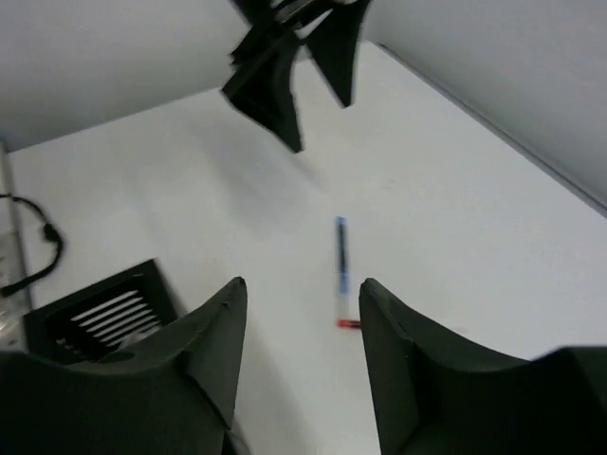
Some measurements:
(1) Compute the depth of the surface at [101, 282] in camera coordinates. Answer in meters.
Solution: roughly 0.297 meters
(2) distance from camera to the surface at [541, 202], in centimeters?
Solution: roughly 52.8 centimeters
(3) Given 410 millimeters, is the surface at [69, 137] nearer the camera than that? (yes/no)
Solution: no
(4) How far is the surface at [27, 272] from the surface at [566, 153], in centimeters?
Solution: roughly 77.5 centimeters
